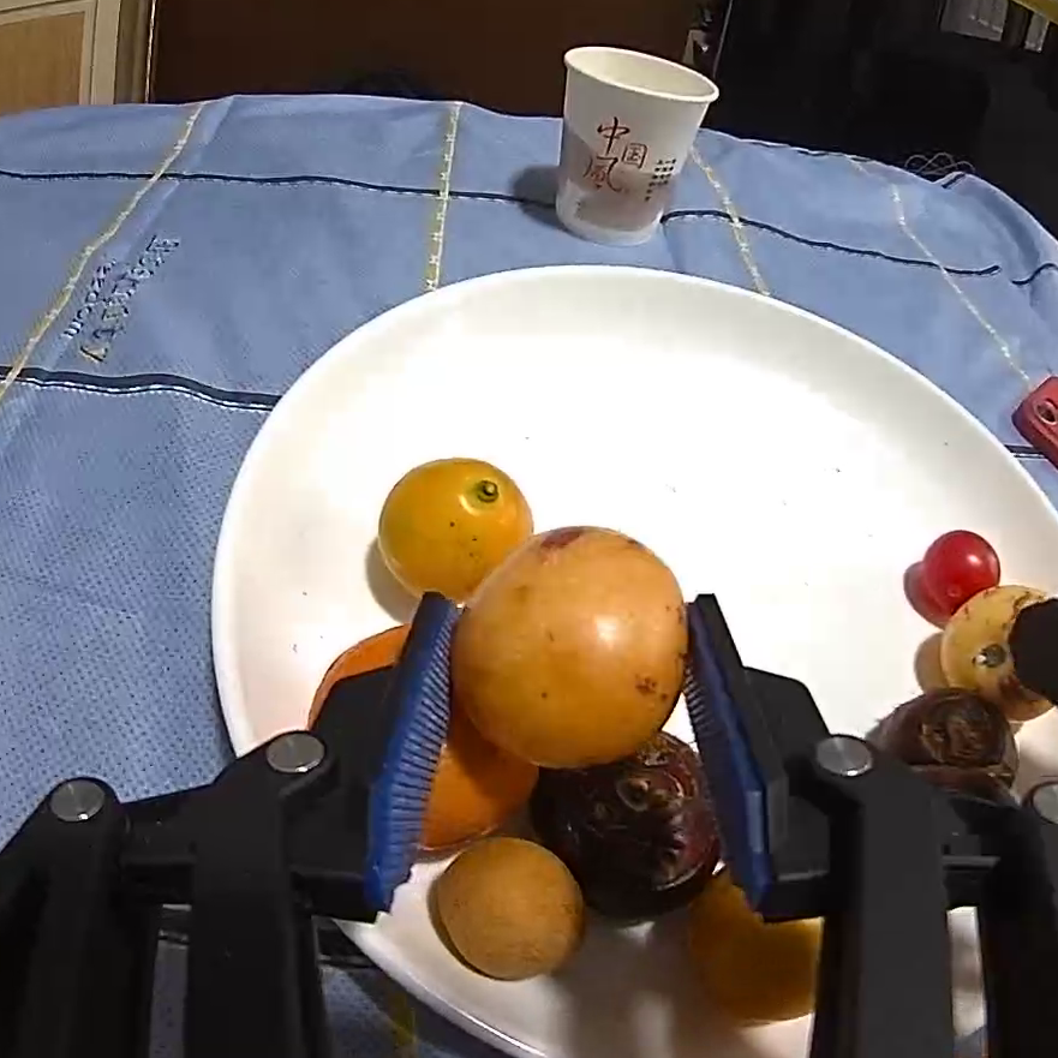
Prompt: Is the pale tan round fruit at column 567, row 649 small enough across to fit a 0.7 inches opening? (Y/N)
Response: N

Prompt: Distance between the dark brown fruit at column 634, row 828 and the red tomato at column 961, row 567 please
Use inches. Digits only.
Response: 5.3

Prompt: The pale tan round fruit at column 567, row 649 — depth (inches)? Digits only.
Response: 4.0

